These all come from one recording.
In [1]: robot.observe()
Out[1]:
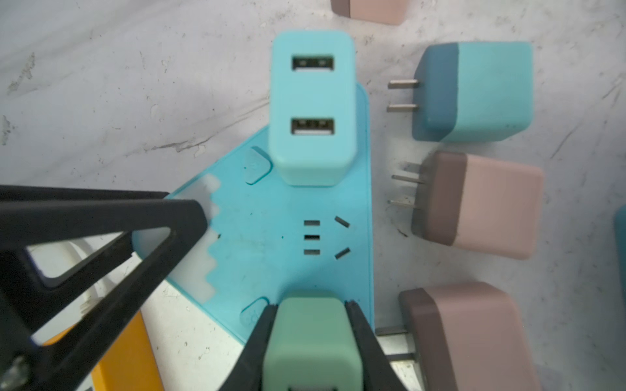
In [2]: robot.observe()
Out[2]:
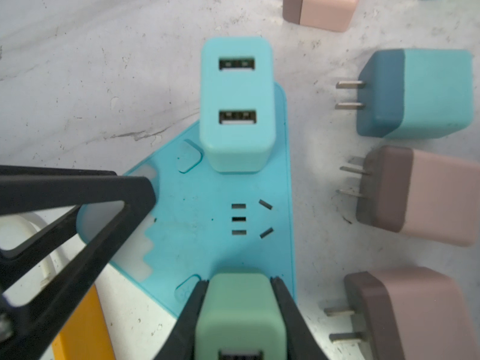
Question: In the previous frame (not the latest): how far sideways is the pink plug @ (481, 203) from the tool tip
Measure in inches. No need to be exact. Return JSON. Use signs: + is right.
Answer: {"right_in": 3}

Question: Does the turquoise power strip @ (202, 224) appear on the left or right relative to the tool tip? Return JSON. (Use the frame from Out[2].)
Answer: {"estimate": "left"}

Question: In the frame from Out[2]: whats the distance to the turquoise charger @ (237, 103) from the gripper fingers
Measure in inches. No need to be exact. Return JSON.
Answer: {"estimate_in": 3}

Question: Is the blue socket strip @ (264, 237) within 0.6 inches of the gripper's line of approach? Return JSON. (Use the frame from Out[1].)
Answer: {"estimate": false}

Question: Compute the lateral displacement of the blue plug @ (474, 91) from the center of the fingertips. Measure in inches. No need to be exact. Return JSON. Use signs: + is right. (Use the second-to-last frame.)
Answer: {"right_in": 3}

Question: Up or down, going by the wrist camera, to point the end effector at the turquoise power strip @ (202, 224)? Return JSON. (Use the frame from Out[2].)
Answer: {"estimate": "up"}

